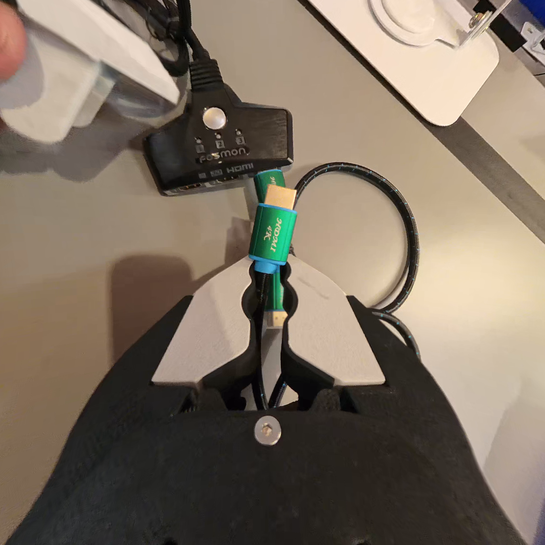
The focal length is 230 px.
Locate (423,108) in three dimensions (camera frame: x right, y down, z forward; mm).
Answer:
(148, -161, 225)

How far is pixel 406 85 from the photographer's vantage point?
22.5cm

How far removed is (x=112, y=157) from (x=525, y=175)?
1.306 feet

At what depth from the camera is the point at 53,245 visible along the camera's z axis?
141mm

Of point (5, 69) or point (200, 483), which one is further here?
point (5, 69)

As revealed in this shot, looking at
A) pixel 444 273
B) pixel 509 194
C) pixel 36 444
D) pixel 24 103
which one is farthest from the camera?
pixel 509 194

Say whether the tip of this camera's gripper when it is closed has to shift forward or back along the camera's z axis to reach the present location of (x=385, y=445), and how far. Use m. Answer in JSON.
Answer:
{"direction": "back", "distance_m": 0.097}

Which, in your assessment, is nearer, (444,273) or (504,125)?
(444,273)

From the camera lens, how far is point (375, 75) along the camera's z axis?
0.22m

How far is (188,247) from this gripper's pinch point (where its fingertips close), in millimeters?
60

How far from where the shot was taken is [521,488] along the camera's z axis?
0.19 m

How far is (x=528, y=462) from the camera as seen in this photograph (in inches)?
7.68

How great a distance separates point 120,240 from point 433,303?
0.817 ft

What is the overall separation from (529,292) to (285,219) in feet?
0.91

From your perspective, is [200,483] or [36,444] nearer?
[200,483]

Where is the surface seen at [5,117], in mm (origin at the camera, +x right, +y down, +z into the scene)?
(-111, -64, 95)

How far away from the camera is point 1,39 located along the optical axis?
7.7 cm

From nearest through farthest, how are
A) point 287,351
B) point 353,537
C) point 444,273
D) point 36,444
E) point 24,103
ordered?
point 353,537 → point 287,351 → point 24,103 → point 36,444 → point 444,273

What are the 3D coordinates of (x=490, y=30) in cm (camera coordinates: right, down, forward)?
(26.0, -28.8, 27.3)

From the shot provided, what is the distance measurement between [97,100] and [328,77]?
18.8 centimetres

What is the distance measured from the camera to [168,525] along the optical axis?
1.50 inches

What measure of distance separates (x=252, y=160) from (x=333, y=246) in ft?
0.29

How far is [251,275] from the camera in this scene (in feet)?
0.37

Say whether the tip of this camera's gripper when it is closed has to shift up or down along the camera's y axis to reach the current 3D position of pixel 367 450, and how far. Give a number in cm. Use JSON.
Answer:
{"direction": "down", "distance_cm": 4.5}

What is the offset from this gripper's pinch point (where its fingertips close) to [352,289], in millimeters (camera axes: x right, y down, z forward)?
(65, 22, 38)

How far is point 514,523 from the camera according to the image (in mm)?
184
